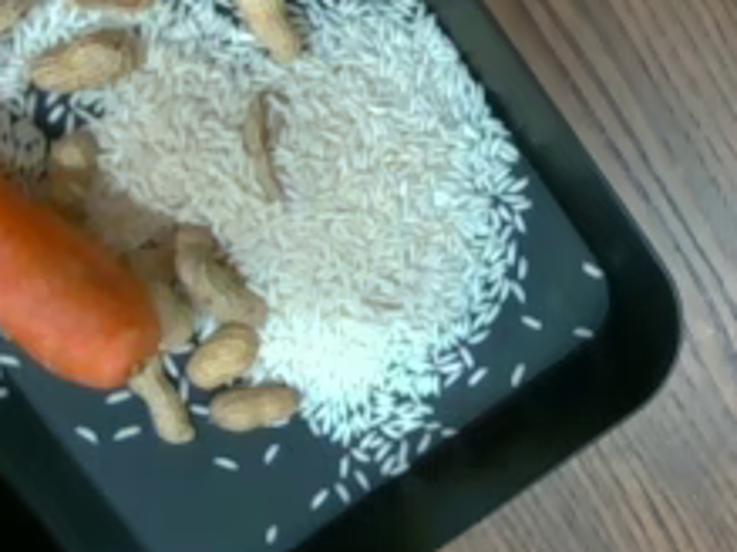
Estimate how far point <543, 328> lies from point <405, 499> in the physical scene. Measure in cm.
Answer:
Approx. 6.0 cm.
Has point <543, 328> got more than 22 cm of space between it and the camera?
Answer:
Yes.
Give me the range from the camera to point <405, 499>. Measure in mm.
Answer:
Approx. 303 mm.
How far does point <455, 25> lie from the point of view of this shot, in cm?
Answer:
Approx. 27.9 cm.
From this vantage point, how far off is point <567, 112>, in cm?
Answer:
Approx. 29.2 cm.
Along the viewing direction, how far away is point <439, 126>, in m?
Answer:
Approx. 0.289 m.
